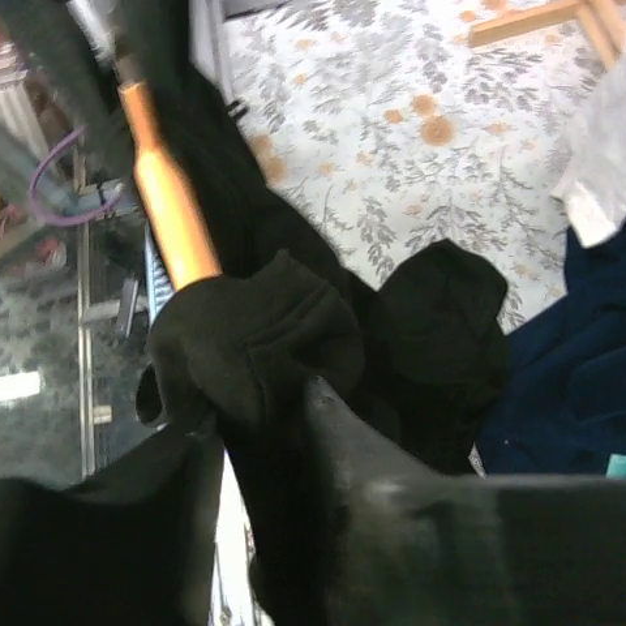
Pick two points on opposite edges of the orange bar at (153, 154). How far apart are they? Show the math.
Actual size ≈ 5.5 cm
Edges: (128, 82), (197, 279)
Apparent size = sqrt((197 - 128)^2 + (279 - 82)^2) = 209 px
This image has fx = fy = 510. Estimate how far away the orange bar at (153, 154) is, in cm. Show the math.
Distance = focal length * actual size / apparent size = 510 * 5.5 / 209 = 13.4 cm
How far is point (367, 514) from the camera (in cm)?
5.4
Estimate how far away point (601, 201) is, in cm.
35.6
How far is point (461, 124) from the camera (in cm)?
60.3
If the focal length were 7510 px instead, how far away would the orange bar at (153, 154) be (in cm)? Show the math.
Distance = focal length * actual size / apparent size = 7510 * 5.5 / 209 = 197.6 cm
